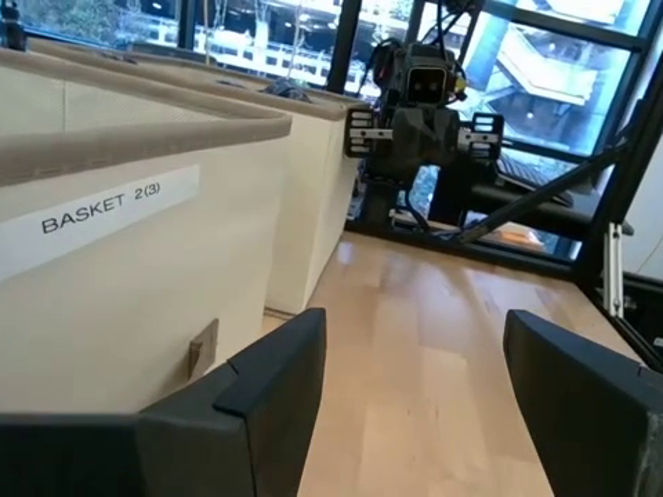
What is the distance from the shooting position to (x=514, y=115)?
285.8cm

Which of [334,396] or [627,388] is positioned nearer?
[627,388]

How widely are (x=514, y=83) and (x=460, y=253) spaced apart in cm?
253.4

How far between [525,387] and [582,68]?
322.4 cm

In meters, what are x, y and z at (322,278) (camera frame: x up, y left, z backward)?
(-0.037, 0.010, -0.563)

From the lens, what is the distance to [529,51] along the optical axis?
271.7cm

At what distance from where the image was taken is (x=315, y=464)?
0.301 meters

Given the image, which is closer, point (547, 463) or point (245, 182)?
point (547, 463)

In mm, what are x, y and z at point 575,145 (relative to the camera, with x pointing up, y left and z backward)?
(681, -1611, -2833)

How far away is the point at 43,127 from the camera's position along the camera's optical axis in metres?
0.293

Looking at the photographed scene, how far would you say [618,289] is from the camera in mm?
627

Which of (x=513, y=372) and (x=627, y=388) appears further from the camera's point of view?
(x=513, y=372)

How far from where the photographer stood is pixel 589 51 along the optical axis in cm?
263.9

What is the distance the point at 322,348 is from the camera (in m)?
0.099

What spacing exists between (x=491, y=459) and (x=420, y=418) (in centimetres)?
6.0

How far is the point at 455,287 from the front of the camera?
601mm

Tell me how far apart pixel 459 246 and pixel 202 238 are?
1.934ft

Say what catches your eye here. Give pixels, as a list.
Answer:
- label (101, 209)
